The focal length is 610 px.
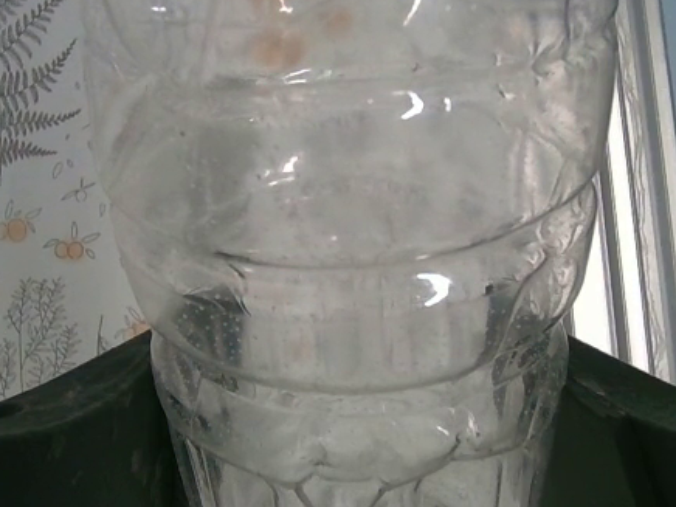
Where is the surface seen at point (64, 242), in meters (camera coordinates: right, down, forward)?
(-0.157, -0.006, 0.352)

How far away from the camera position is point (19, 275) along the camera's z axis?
0.352 meters

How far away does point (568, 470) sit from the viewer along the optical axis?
8.9 centimetres

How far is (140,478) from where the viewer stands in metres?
0.090

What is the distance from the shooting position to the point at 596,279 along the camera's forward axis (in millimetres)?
337

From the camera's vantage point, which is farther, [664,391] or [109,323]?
[109,323]

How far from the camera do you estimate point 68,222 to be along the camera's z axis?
0.352 metres

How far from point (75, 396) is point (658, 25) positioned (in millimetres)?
374

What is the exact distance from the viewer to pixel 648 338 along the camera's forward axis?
13.13 inches

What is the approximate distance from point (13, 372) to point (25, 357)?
11 millimetres

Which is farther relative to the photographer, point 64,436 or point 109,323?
point 109,323

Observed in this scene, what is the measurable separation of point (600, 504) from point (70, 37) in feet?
1.238

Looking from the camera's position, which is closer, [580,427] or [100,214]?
[580,427]

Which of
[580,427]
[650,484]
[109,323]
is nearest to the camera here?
[650,484]

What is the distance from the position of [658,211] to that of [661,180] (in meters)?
0.018

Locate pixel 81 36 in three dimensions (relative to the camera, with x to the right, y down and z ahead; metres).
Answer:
(-0.153, -0.130, 0.359)

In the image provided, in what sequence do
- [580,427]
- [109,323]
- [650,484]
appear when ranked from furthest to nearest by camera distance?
[109,323] > [580,427] > [650,484]

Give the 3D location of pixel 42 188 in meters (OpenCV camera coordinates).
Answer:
(-0.171, -0.038, 0.354)

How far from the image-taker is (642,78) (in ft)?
1.119

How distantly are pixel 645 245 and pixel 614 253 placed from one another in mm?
18

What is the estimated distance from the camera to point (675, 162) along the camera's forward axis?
1.107 feet

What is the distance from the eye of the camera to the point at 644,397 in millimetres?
79
